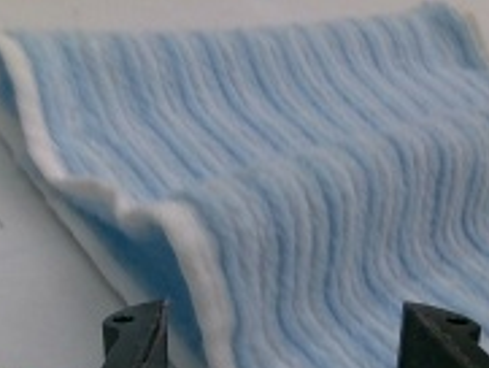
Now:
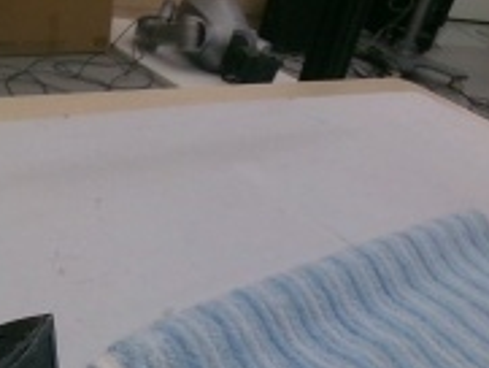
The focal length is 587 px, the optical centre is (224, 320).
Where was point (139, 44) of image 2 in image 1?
out of view
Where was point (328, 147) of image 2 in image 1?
out of view
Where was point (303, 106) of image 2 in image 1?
out of view
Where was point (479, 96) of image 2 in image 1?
out of view
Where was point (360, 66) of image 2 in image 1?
out of view
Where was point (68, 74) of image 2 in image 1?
out of view
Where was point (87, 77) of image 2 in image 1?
out of view
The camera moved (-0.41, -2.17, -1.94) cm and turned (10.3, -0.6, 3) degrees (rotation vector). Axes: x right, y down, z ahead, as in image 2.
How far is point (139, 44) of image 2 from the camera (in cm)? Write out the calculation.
In image 1: out of view, so can't triangulate
Depth ≈ 231.5 cm
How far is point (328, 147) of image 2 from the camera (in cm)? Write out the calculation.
In image 1: out of view, so can't triangulate
Depth ≈ 43.9 cm
